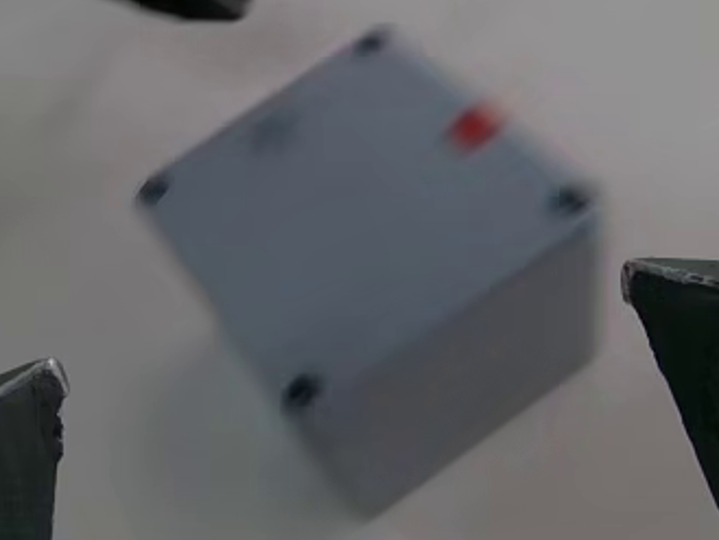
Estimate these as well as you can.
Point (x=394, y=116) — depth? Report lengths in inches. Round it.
Roughly 8 inches.

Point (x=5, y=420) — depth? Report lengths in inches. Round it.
Roughly 3 inches.

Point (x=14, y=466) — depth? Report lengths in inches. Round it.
Roughly 3 inches.

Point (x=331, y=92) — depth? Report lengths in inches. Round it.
Roughly 8 inches.

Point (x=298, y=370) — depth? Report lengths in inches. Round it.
Roughly 6 inches.

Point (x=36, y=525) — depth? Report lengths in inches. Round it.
Roughly 3 inches.

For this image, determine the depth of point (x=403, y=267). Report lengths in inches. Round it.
Somewhere near 7 inches.

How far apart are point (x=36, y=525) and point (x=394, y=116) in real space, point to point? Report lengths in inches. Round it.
Close to 5 inches.

